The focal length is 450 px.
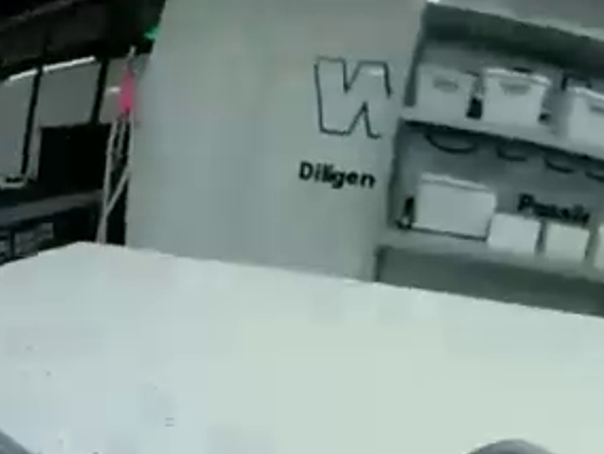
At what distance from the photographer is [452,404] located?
42.7cm

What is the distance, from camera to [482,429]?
375 mm

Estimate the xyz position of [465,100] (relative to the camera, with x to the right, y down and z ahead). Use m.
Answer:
(0.719, -0.613, 1.964)

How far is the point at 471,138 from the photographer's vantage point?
238.3 centimetres

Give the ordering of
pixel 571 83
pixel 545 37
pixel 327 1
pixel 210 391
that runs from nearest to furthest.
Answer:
pixel 210 391 → pixel 545 37 → pixel 571 83 → pixel 327 1

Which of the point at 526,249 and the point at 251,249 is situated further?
the point at 251,249

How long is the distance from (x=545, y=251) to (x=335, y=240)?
120.2 cm

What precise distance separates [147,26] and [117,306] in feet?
11.169

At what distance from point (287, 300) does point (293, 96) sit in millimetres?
2081

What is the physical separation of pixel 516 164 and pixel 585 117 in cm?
68.8

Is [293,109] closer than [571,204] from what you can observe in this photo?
No

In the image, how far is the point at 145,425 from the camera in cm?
37.1

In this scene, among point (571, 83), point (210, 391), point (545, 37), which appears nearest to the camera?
point (210, 391)

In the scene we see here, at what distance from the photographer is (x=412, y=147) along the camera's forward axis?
8.116 ft

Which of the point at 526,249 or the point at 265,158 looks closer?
the point at 526,249

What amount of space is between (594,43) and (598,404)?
1943mm

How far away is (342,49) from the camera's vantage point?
2557 millimetres

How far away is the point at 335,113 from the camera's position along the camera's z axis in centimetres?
259.8

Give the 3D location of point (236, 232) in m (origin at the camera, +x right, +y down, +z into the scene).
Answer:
(-0.414, 0.022, 2.799)

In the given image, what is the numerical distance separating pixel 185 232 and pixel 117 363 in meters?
2.368

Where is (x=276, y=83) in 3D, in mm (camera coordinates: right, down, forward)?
(-203, -861, 2661)

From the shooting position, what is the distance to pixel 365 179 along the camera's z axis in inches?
101.77

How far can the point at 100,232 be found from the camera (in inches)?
106.53
